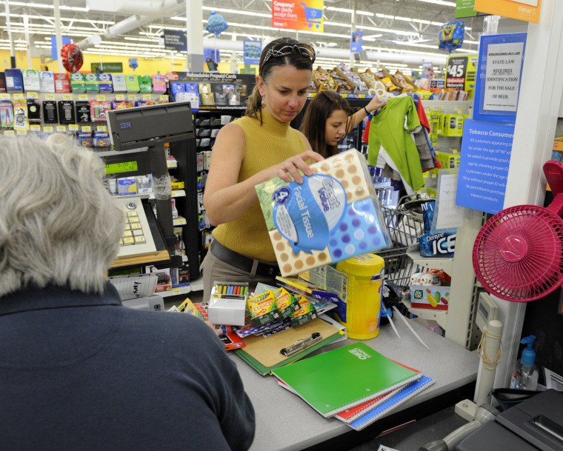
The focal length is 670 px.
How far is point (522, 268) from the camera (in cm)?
132.4
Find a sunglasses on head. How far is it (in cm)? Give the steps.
Location: (288, 51)
Edges: (266, 54), (314, 49)
Size in pixels = sqrt((314 - 266)^2 + (54 - 49)^2) = 48 px
True size: about 11.7 cm
Depth = focal length * true size / size in pixels = 670 * 11.7 / 48 = 163.3 cm
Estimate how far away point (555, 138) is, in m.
1.418
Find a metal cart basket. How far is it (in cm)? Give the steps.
Location: (401, 242)
Edges: (398, 287), (399, 201)
Size in pixels = sqrt((399 - 398)^2 + (287 - 201)^2) = 86 px
True size: about 29.5 cm
Depth = focal length * true size / size in pixels = 670 * 29.5 / 86 = 229.8 cm
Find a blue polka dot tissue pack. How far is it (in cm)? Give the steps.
Location: (324, 214)
Edges: (270, 238), (374, 192)
Size in pixels = sqrt((374 - 270)^2 + (238 - 192)^2) = 114 px
True size: about 22.8 cm
Depth = focal length * true size / size in pixels = 670 * 22.8 / 114 = 134.0 cm
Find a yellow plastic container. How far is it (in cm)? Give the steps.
Location: (362, 295)
Edges: (361, 339), (364, 254)
Size in pixels = sqrt((364 - 361)^2 + (339 - 254)^2) = 85 px
True size: about 20.8 cm
Depth = focal length * true size / size in pixels = 670 * 20.8 / 85 = 164.0 cm
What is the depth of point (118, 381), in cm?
101.9
